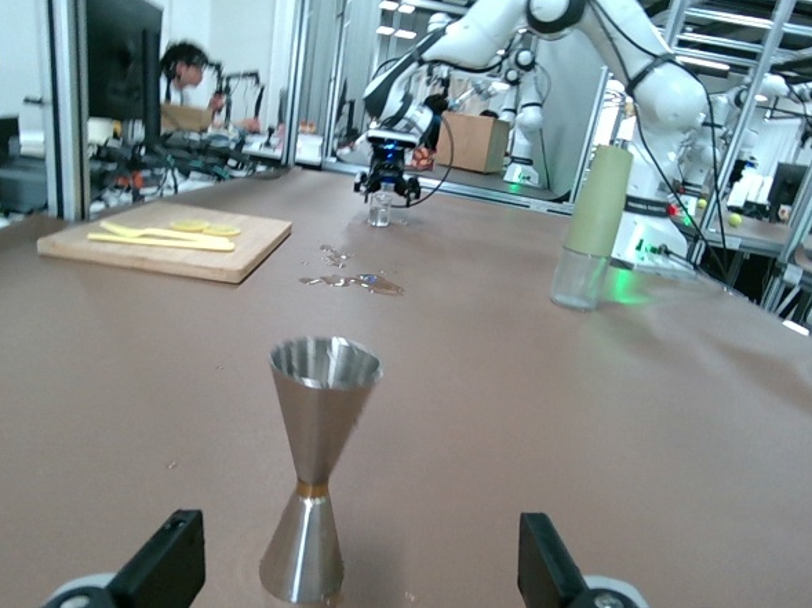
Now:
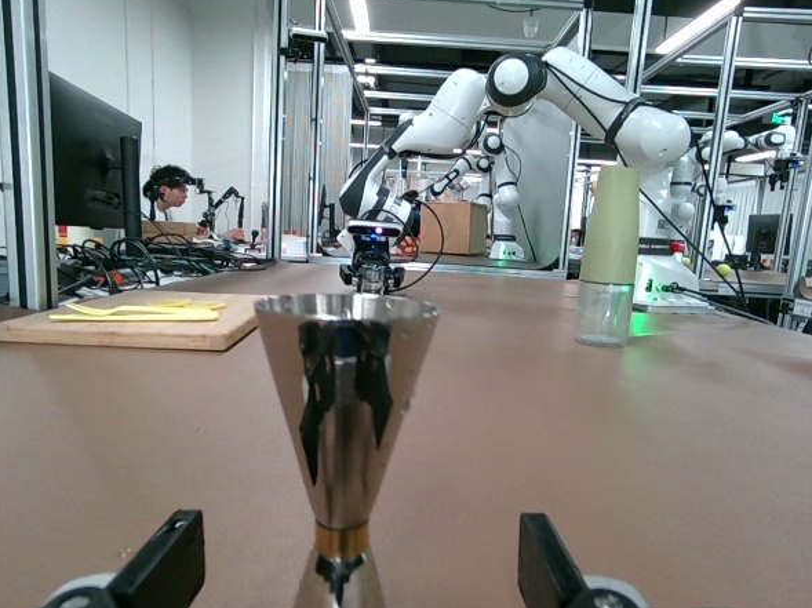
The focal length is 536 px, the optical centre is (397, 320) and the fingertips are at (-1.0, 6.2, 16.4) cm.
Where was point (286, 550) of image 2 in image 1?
[278, 474]
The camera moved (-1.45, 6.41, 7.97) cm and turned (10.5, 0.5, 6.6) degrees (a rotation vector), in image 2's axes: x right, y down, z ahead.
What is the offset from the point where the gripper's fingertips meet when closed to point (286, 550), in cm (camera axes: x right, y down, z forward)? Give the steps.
Same point in image 1: (278, 474)
Lens distortion: small
Without the rotation = (278, 474) rotated by (-10.5, -0.5, -6.6) degrees = (290, 602)
Parallax in y = 602 − 550 = 52 px
Pixels from centre = 602 − 320 = 282 px
Depth = (focal length × move down − pixels from centre × move ahead) / parallax = (536 × 6.41 − 282 × 7.97) / 52 = (3435.76 − 2247.54) / 52 = 1188.22 / 52 = 22.9 cm
Right of the camera = (x − centre x) × depth / focal length = (286 − 397) × 22.9 / 536 = -4.7 cm
Down from the camera = (y − centre y) × depth / focal length = (550 − 320) × 22.9 / 536 = 9.8 cm
From the fingertips = (right, down, depth) − fingertips = (-4.7, 9.8, 22.9) − (-1.0, 6.2, 16.4) = (-3.7, 3.6, 6.5) cm
Is that point where the fingertips would close? no
